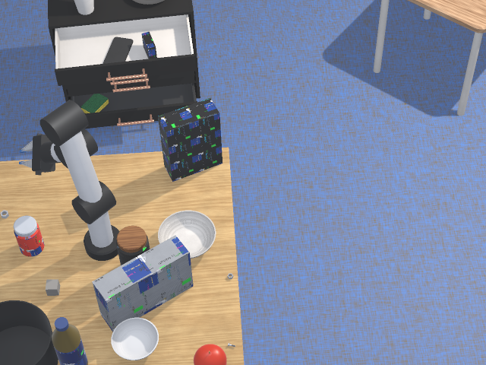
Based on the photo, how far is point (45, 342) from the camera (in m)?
2.425

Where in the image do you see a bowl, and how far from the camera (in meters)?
(189, 231), 2.617 meters

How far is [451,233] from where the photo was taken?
3495 millimetres

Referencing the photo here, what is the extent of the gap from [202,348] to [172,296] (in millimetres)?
204

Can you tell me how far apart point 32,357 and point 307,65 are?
198.3 centimetres

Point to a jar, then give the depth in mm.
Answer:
(28,236), 2510 mm

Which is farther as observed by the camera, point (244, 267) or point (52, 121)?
point (244, 267)

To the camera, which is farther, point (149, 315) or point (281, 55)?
point (281, 55)

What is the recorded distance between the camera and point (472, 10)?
3.513 m

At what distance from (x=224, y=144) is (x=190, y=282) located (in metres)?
1.327

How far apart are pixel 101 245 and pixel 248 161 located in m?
1.246

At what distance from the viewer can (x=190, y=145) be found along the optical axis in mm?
2641

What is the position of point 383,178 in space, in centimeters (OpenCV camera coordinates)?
(51.3, -1.5, 364.8)

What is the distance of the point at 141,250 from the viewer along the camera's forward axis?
96.04 inches

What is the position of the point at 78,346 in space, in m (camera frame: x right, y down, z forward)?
(-0.376, 0.374, 2.289)

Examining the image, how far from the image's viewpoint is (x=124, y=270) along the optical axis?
2370 mm

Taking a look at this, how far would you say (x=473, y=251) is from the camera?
3447 millimetres

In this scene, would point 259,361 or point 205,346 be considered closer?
point 205,346

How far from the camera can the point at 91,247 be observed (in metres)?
2.555
